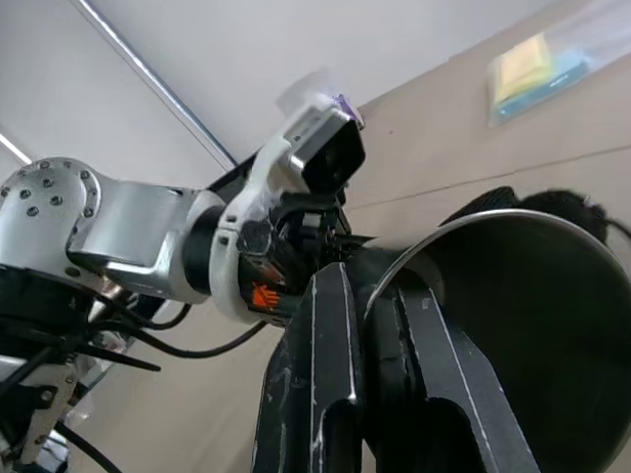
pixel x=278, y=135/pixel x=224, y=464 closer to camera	pixel x=278, y=135
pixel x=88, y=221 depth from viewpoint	21.7 centimeters
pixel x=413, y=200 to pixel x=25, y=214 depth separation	20.6 centimeters
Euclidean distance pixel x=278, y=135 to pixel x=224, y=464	25.3 centimeters
